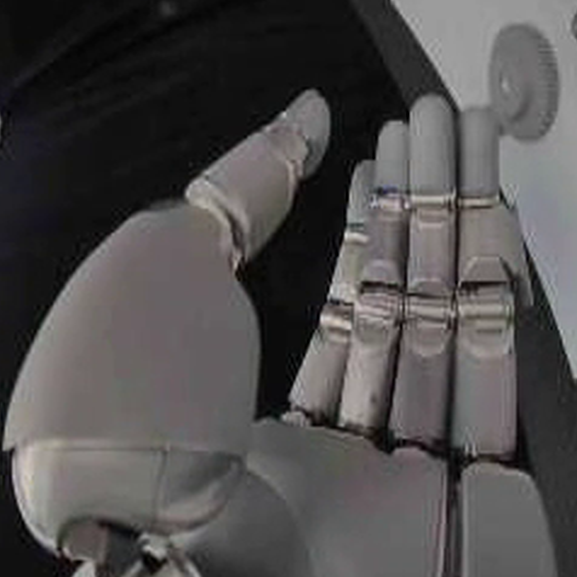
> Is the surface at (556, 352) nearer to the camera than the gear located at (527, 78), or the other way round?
gear located at (527, 78)
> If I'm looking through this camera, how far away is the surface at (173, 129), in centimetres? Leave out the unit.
95.4
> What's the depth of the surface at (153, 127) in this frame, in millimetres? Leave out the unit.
981
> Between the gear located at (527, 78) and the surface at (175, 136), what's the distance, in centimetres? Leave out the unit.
98.3
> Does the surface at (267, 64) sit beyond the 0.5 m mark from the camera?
yes
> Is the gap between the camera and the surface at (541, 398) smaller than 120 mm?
no
